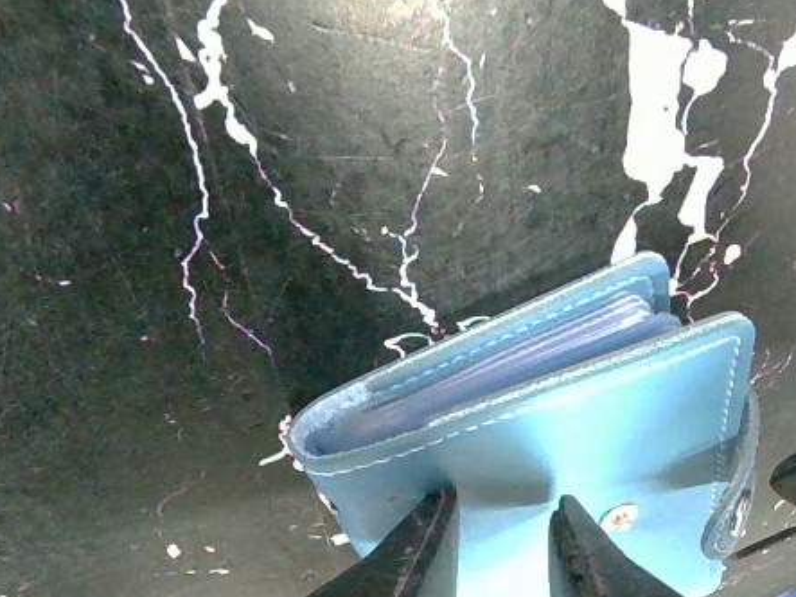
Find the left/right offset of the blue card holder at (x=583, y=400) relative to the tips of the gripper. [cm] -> Right 1.5 centimeters.
